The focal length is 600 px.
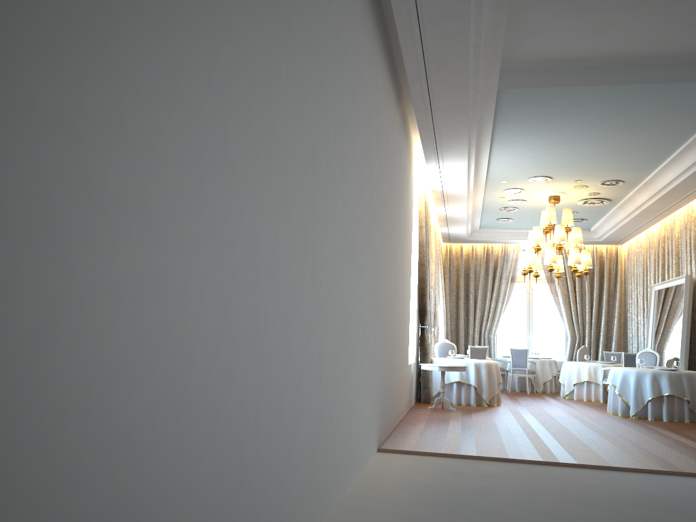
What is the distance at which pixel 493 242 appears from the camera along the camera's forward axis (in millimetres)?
17371

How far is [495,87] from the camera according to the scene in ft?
24.2

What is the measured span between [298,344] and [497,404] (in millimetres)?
9208

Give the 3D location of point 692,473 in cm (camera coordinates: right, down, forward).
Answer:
(335, 207, 586)

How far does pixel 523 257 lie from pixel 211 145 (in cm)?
1129

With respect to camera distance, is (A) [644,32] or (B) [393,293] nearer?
(A) [644,32]

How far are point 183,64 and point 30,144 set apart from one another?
2.56ft

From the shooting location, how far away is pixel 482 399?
37.1 feet

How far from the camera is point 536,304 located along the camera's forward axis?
23.7 metres

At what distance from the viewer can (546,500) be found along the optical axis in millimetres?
4710

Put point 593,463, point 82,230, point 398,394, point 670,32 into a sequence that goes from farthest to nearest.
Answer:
1. point 398,394
2. point 670,32
3. point 593,463
4. point 82,230

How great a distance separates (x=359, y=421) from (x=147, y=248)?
394 cm

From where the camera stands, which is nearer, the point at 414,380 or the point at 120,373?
the point at 120,373

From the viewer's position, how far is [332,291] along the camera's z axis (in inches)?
163

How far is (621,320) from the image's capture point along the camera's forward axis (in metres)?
16.8

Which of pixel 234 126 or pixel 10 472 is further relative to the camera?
pixel 234 126

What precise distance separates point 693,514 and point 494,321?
1271 centimetres

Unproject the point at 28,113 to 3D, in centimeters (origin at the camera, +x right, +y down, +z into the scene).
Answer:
(-66, -31, 125)

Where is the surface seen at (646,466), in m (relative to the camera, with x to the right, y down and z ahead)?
(3.01, 2.07, 6.07)

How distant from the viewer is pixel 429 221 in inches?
477

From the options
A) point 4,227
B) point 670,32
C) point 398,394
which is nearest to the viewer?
point 4,227

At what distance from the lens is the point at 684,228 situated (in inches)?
483

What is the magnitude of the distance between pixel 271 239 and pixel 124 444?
4.44ft
